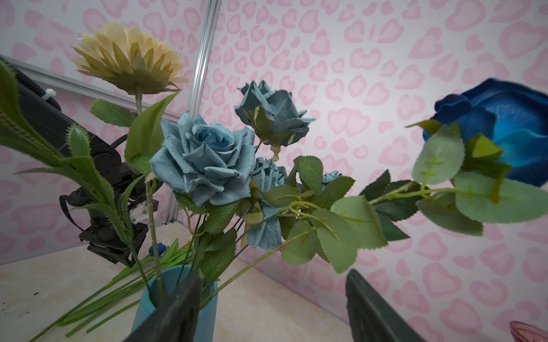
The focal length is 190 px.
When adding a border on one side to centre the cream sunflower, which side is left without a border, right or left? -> Right.
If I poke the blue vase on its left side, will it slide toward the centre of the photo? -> Yes.
